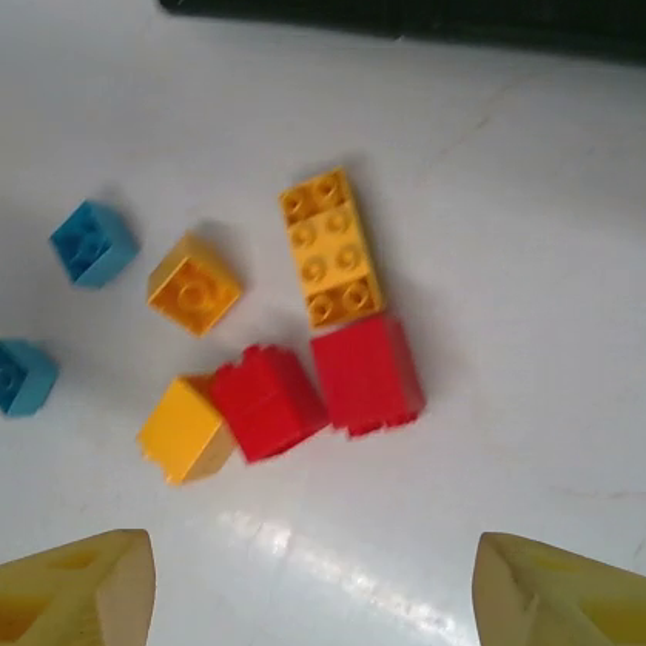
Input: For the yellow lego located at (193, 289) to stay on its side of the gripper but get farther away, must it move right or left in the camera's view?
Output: left
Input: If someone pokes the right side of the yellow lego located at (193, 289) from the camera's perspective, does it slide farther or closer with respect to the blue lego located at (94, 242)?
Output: closer
